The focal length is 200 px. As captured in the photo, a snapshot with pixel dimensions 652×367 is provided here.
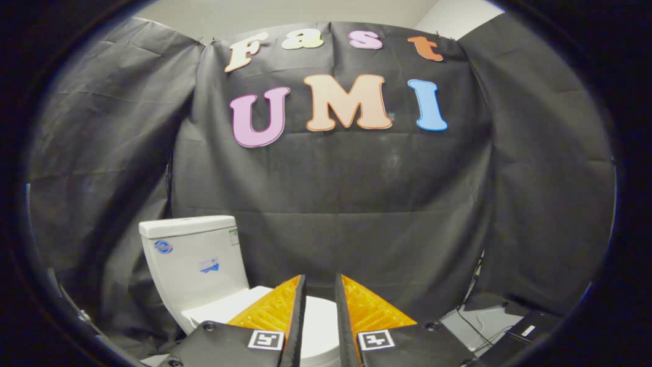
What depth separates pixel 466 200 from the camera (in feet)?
2.489

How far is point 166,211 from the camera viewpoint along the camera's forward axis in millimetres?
728

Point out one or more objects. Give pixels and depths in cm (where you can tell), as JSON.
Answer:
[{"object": "floor", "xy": [469, 327]}, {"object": "tank", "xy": [190, 259], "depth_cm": 45.6}, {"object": "toilet", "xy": [205, 278], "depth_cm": 48.8}, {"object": "lid", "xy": [322, 333]}]

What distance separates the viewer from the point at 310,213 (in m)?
0.793

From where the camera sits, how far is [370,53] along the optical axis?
2.532 ft

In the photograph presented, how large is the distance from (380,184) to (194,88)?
113.0cm

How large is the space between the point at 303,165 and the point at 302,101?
30.9 centimetres

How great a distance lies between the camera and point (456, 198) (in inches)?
30.20

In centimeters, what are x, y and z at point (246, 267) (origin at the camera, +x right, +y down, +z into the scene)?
(-36.8, 43.0, 79.3)

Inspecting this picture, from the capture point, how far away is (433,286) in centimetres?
72.8

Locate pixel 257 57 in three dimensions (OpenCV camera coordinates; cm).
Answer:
(-34.7, -75.9, 80.0)

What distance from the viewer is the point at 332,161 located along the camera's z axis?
0.783 m

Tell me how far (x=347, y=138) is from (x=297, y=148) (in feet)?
0.663

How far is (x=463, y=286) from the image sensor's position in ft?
2.358

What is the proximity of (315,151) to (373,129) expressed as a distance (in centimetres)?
25.6
